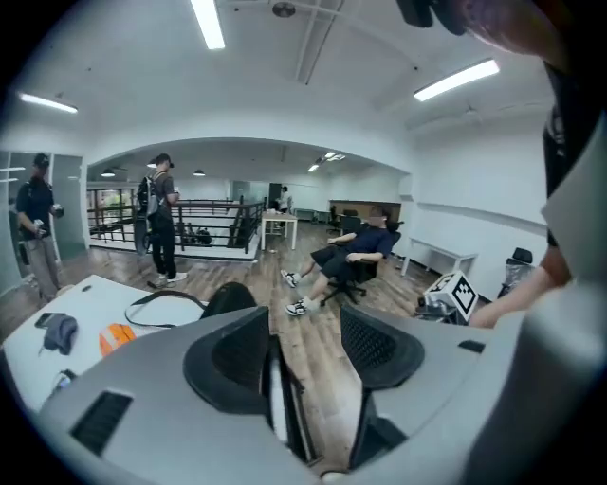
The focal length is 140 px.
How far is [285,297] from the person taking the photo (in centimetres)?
163.0

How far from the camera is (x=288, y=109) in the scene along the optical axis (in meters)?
1.982

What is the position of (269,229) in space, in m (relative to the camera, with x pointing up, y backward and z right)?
(0.276, -4.851, -1.132)

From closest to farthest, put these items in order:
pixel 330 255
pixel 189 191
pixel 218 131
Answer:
pixel 330 255 → pixel 218 131 → pixel 189 191

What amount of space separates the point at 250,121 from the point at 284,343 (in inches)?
119.86

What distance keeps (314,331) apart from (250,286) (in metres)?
1.009

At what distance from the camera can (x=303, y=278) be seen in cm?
212.2

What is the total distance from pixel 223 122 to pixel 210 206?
1.485m

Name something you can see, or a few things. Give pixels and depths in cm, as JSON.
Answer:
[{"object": "seated person", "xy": [356, 255], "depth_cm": 129.8}]

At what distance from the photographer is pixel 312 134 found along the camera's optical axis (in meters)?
2.168

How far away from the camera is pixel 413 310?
142.8 cm

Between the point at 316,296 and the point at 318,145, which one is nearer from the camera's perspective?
the point at 316,296

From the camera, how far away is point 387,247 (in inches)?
54.89

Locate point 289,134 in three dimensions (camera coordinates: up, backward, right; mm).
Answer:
(1751, -2099, -217)

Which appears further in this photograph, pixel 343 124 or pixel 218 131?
pixel 343 124

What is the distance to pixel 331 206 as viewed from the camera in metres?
5.577

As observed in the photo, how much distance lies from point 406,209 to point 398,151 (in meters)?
1.427

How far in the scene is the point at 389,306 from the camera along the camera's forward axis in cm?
154.6
